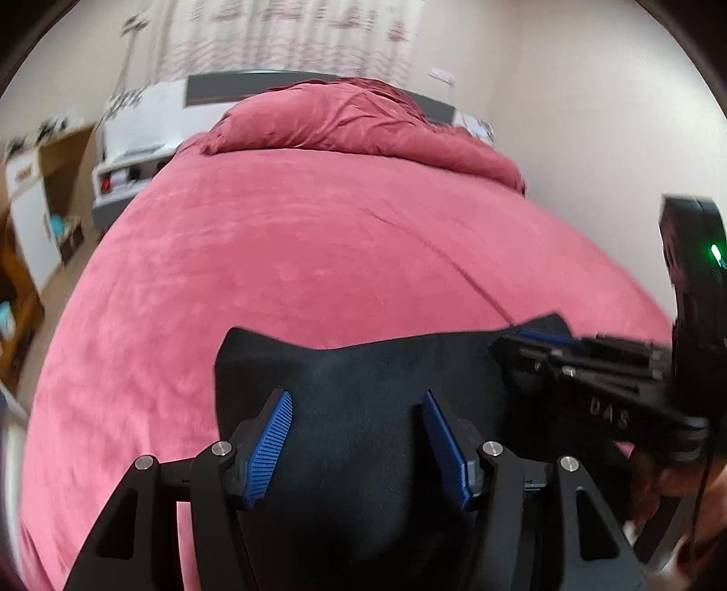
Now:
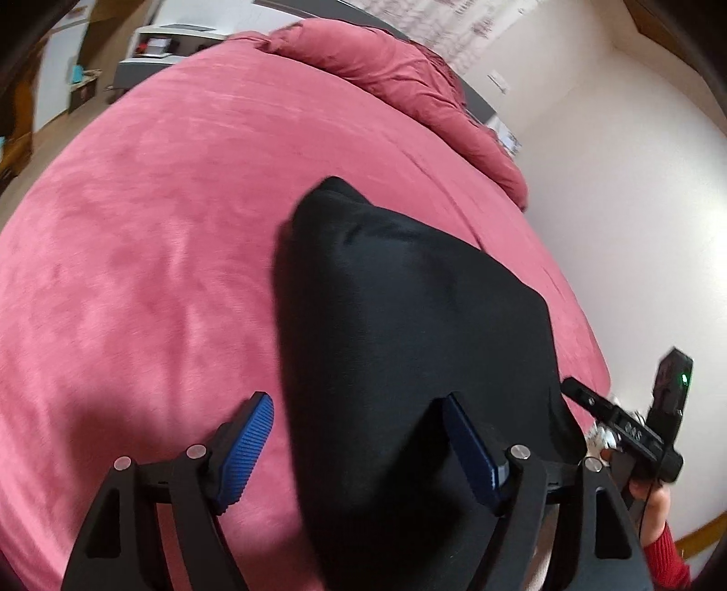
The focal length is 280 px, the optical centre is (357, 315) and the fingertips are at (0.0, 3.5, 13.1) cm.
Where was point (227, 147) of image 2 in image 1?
[166, 312]
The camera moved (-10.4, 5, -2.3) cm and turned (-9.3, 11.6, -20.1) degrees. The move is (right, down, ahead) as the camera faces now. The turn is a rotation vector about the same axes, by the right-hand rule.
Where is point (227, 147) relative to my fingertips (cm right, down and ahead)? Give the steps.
Same point in image 1: (166, 312)
Lens distortion: too large to triangulate
Depth by eye ~ 22.5 cm
Right of the camera ~ -13.3 cm
Down from the camera ~ -17.1 cm
Offset = (right, down, depth) - fingertips = (-13.3, -17.1, 22.5) - (0.0, 3.5, 13.1) = (-13.3, -20.6, 9.4) cm
If I closed now, would that point be between the fingertips? no
